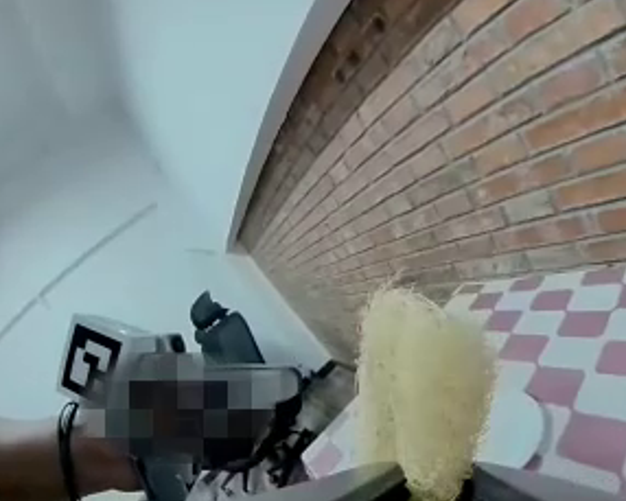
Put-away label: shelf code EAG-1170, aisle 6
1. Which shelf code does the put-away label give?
EAG-1170
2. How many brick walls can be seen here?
One
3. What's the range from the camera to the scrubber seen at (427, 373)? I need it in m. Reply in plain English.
Its depth is about 0.084 metres.
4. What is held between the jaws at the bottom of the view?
A pale yellow, fibrous scrubber that looks like a loofah.
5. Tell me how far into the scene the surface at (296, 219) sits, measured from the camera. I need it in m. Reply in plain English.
It's roughly 1.604 metres from the lens.
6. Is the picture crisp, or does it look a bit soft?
It looks rather soft, with fine details blurred.
